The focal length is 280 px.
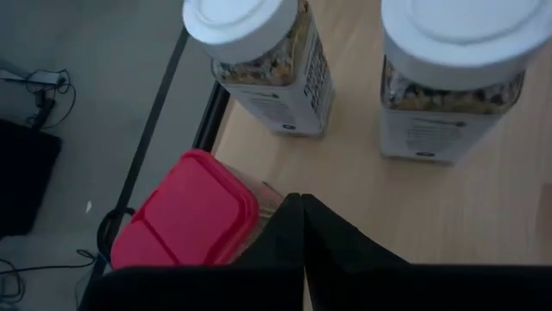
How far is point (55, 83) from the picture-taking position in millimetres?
1866

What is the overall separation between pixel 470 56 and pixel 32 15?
10.472 feet

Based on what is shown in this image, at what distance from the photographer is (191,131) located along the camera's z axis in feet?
4.544

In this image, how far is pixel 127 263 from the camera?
126mm

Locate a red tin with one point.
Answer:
(185, 223)

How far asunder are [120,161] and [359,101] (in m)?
1.591

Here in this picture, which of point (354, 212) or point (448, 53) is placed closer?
point (448, 53)

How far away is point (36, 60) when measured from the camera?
204.5 centimetres

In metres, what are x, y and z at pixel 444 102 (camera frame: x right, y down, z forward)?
(0.056, -0.019, 0.093)

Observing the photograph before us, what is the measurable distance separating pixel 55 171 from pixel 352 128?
6.612ft

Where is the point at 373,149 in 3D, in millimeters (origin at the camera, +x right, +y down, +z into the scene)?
(61, -6, 177)

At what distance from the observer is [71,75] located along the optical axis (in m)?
1.855

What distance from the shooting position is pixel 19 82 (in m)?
2.036

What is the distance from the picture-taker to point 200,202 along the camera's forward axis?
4.74 inches

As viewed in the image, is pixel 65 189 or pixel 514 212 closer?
pixel 514 212

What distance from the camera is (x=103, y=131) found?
160.0 centimetres

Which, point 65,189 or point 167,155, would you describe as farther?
point 65,189

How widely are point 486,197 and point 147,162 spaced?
1.497 meters
